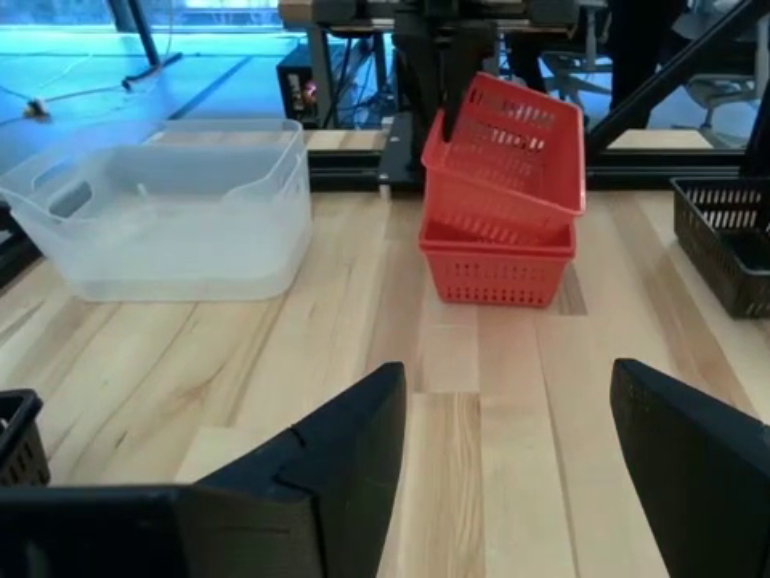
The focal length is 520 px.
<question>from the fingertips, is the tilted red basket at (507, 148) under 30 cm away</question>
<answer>No</answer>
